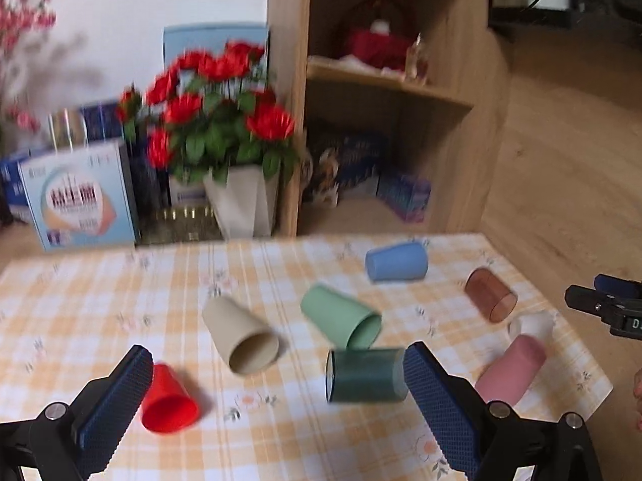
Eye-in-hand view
**Question:** Which of the image's two halves, left or right, should you print if you want the small red plastic cup at (167, 407) in the print?
**Answer:** left

**Question:** The small red plastic cup at (167, 407) would linger in the frame longest under a pan in which direction, left or right?
**Answer:** left

